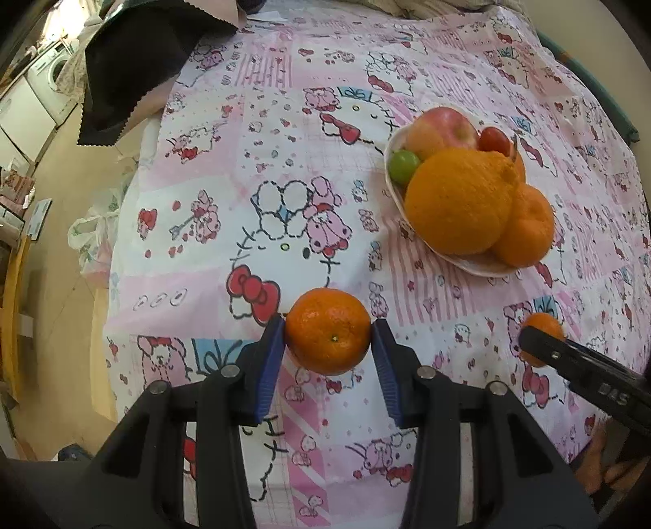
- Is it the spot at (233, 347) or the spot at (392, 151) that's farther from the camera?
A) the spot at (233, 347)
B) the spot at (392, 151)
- B) the spot at (392, 151)
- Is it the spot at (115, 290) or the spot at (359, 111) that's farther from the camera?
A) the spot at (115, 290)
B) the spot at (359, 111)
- B) the spot at (359, 111)
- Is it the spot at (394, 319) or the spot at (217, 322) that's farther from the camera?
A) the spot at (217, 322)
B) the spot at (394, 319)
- B) the spot at (394, 319)
